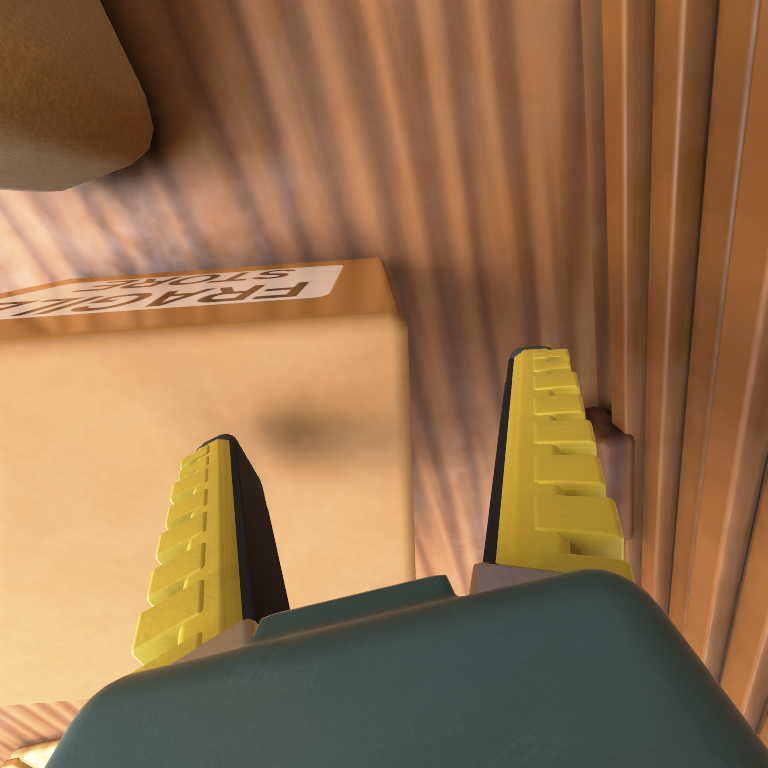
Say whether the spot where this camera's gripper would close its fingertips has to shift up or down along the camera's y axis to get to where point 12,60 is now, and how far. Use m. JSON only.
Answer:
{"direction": "up", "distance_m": 0.160}

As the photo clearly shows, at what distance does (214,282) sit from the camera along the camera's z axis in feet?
0.807

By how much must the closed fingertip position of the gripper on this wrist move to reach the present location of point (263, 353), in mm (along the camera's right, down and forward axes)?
(-45, -28, 2)

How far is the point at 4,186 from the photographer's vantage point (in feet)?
0.745

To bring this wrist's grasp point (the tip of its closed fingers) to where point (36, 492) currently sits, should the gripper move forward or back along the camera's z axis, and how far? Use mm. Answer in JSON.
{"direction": "forward", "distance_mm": 27}

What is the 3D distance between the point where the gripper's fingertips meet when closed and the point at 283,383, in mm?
43

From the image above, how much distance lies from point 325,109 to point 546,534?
344 millimetres

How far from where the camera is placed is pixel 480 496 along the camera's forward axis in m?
0.470

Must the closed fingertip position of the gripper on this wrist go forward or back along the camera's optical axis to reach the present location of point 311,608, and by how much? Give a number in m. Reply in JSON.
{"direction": "back", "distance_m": 0.084}

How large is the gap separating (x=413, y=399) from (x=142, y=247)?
30.4 cm

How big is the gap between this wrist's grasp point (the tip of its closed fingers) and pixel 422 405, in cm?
27.2

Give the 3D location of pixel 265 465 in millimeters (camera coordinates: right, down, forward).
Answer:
(-56, 38, 165)

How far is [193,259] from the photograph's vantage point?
1.082 ft

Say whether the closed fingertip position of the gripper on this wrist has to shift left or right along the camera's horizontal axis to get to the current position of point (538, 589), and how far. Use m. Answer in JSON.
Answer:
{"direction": "right", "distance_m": 0.022}

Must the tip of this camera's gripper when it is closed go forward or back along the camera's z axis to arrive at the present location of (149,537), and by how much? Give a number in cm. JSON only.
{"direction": "forward", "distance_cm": 4.2}

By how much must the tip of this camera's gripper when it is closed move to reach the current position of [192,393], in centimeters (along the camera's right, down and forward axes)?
(-7.7, -1.1, 0.8)

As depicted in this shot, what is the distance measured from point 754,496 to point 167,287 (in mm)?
432

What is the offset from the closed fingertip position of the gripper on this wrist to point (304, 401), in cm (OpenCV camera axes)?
(-3.1, -0.8, 1.2)

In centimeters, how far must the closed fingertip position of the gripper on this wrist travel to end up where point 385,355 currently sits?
2.8

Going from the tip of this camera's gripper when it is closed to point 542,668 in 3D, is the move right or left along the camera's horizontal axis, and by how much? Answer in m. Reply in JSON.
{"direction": "right", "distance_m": 0.019}
